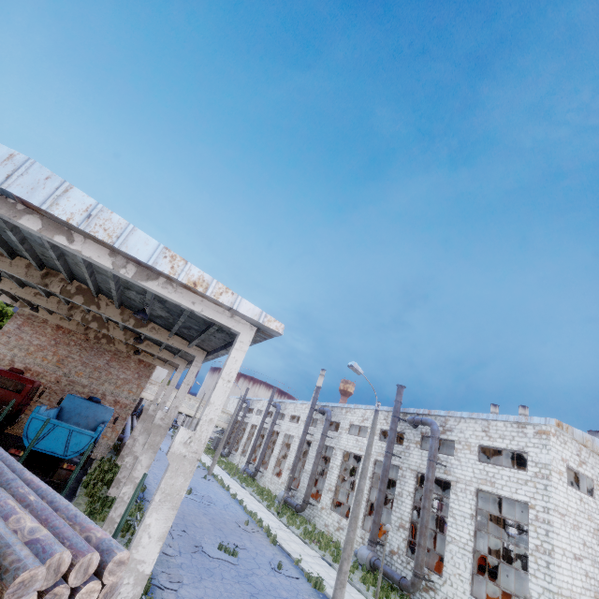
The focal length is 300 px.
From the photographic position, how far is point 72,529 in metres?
3.76

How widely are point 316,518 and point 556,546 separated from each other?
19.5 metres

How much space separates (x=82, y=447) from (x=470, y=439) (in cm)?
2227

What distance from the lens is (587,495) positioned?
655 inches

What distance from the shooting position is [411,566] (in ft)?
62.6

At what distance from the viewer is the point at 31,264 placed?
12.3 metres

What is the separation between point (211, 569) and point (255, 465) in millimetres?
33652

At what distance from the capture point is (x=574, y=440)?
1734 centimetres

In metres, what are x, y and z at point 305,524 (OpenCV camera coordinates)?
(0.55, 20.30, 27.02)

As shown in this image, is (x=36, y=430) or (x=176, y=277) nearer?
(x=176, y=277)

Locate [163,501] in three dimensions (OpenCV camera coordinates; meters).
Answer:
(-3.05, 4.51, 6.70)

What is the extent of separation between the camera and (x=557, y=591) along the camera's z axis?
44.3 ft

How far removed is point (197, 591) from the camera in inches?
414

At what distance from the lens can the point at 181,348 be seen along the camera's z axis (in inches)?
559

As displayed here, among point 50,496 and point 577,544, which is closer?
point 50,496

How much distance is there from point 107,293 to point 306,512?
28611 mm

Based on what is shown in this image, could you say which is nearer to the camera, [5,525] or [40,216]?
[5,525]

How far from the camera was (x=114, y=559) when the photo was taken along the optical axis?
3.63 meters

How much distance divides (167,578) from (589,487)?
2246cm

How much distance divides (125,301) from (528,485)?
2237 centimetres

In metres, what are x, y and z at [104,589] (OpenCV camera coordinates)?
(-2.36, 3.50, 3.62)

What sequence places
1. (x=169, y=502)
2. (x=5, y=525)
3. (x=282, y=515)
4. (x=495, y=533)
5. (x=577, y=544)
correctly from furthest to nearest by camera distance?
(x=495, y=533) → (x=282, y=515) → (x=577, y=544) → (x=169, y=502) → (x=5, y=525)

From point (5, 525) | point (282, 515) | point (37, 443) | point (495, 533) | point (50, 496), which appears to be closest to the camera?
point (5, 525)
